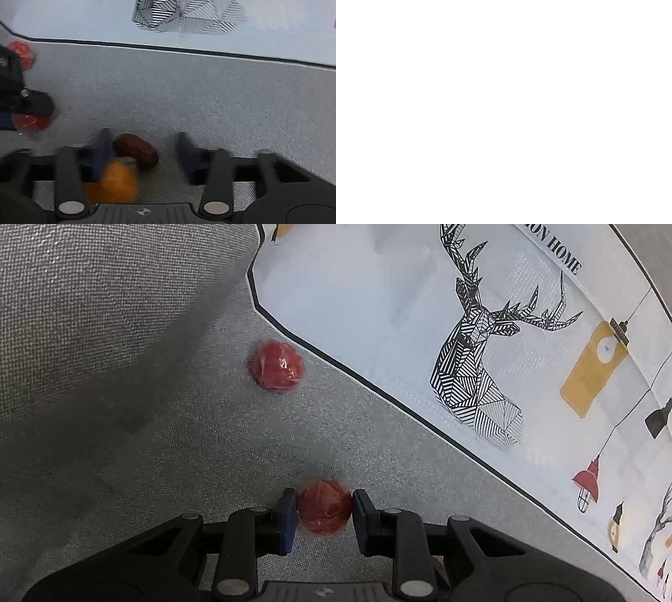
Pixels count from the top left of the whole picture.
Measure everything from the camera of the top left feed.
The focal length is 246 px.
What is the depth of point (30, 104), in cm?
15.4
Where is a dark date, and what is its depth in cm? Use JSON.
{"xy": [137, 152], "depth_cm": 16.0}
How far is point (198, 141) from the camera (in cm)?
17.6
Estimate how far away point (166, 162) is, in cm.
17.0
